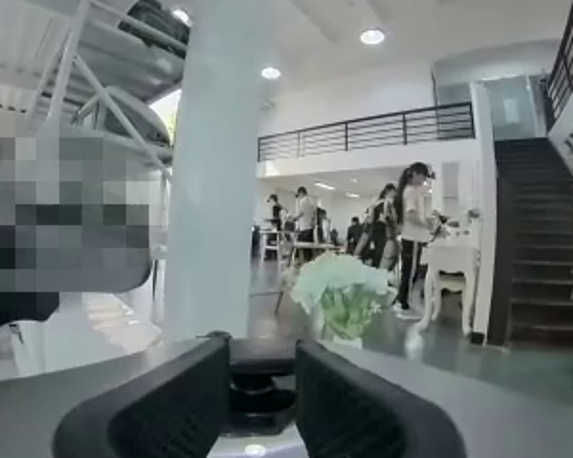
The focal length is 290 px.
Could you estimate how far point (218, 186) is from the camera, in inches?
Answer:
39.3 in.
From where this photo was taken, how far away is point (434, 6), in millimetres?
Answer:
5168 mm.
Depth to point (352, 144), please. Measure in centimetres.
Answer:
678.0 cm.
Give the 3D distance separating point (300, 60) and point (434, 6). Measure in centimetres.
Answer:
362.5 cm.
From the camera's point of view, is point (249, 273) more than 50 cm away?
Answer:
Yes.
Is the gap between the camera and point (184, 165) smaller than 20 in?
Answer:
No.
